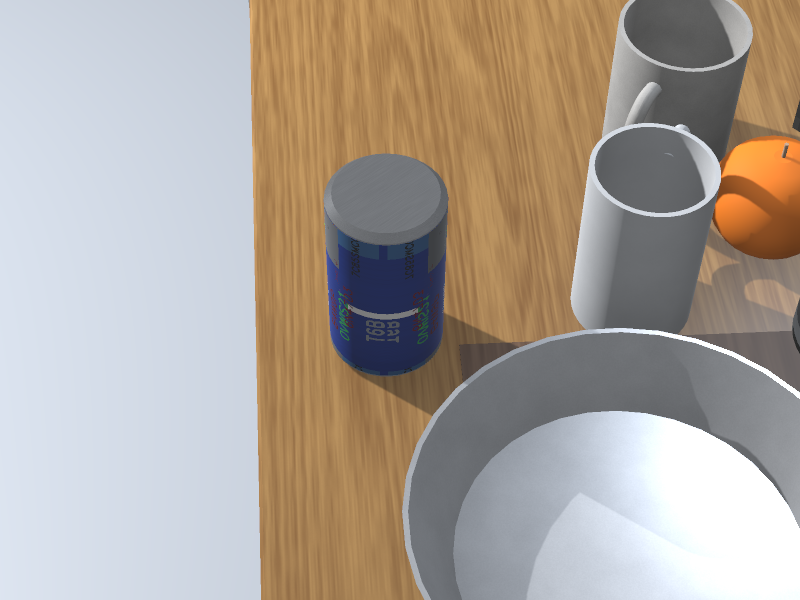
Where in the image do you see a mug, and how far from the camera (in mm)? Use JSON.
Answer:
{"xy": [637, 246], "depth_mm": 835}

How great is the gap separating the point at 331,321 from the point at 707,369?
0.697ft

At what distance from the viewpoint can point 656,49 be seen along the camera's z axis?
99.9 centimetres

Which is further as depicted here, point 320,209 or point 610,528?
point 320,209

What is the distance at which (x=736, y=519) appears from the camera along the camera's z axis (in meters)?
0.823

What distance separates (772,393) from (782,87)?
0.295 m

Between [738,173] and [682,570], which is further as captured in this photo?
[738,173]

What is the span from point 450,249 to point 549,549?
8.66 inches

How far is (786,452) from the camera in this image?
83.1 centimetres

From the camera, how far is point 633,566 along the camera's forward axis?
0.805 meters

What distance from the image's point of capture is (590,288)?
2.898 feet

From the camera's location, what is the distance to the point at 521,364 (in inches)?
33.29

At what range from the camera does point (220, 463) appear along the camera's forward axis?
1.926 m

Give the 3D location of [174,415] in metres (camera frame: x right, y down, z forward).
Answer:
(-0.288, 0.148, 1.973)

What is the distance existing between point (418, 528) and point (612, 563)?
10.7cm

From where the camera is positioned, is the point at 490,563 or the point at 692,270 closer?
the point at 490,563

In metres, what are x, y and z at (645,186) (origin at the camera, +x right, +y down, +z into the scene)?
(0.142, -0.066, 0.895)

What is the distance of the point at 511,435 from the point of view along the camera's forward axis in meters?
0.854
